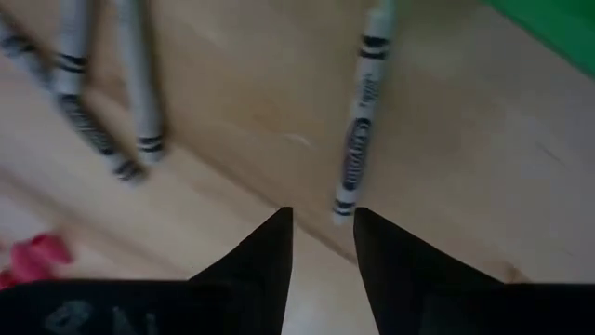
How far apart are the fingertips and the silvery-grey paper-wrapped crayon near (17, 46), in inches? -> 5.4 in
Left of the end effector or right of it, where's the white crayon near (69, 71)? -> Left
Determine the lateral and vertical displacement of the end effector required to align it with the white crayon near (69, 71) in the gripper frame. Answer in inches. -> 4.0 in to the left / 2.0 in up
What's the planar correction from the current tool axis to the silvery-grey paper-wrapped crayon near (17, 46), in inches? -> 4.7 in to the left / 2.4 in up
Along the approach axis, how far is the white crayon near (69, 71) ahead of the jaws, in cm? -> 2.6 cm
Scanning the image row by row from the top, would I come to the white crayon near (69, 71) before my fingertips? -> Yes
